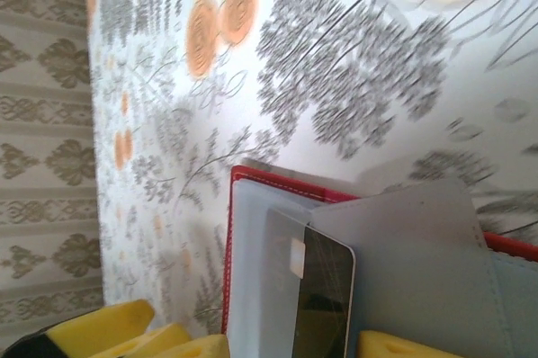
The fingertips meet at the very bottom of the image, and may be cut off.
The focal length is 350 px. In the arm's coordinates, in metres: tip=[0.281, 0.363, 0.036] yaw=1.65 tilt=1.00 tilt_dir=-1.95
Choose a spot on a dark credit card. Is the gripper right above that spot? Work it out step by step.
Dark credit card: at (322, 333)
Spot straight below the gripper: (327, 338)
Error right in the image ≈ -0.002 m
Error up in the image ≈ 0.000 m
Image right, in the arm's axes = (cos(yaw), sin(yaw)) = (cos(1.65), sin(1.65)) = (-0.079, 0.997)
Image up, in the arm's axes = (-sin(yaw), cos(yaw)) = (-0.997, -0.079)
Move = error right × image right + error up × image up = -0.002 × (-0.079, 0.997) + 0.000 × (-0.997, -0.079) = (0.000, -0.002) m
New position = tip + move = (0.281, 0.363) + (0.000, -0.002) = (0.281, 0.361) m
Distance to move = √(0.000² + (-0.002)²) = 0.002 m
Lined up (within 0.02 m)? 0.002 < 0.02, so yes
